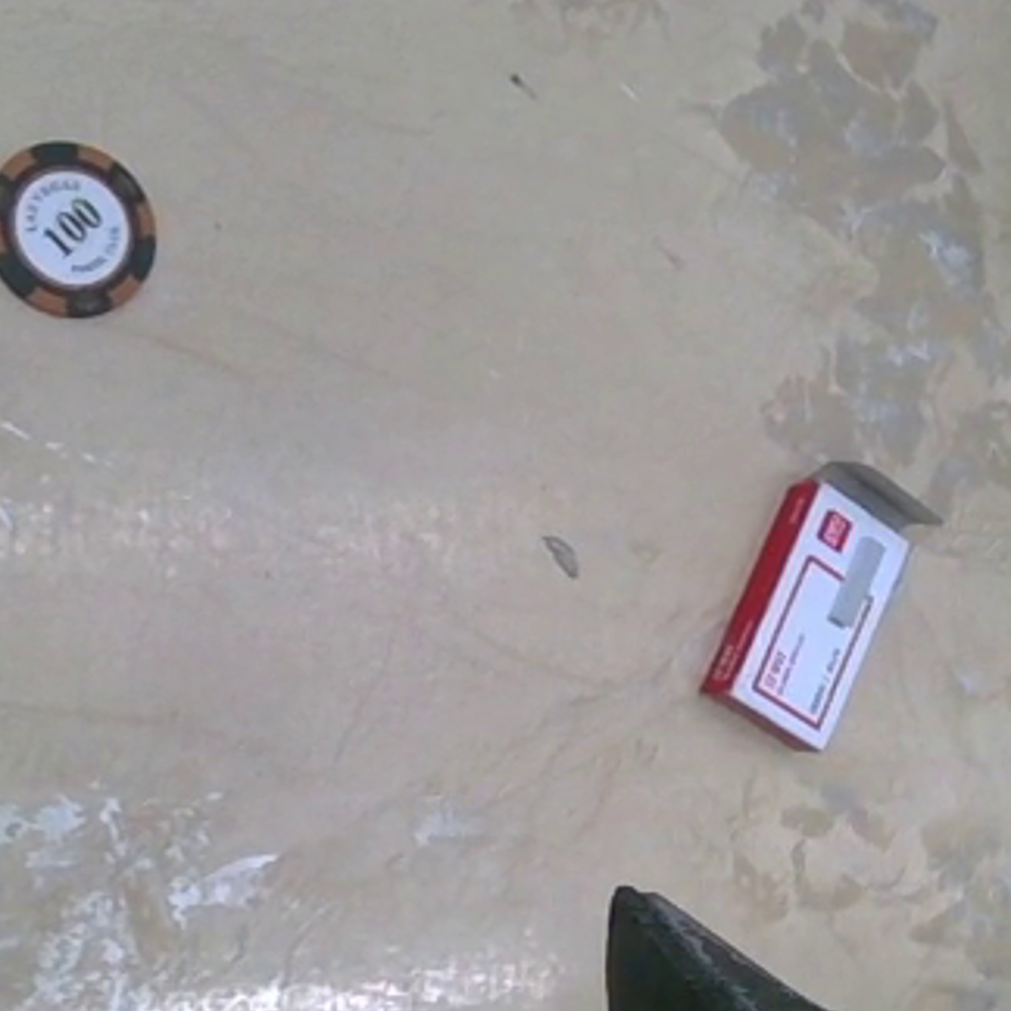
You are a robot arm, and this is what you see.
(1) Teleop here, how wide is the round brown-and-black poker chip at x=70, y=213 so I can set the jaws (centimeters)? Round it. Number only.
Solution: 4
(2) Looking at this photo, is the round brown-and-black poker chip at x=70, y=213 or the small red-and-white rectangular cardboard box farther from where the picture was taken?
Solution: small red-and-white rectangular cardboard box
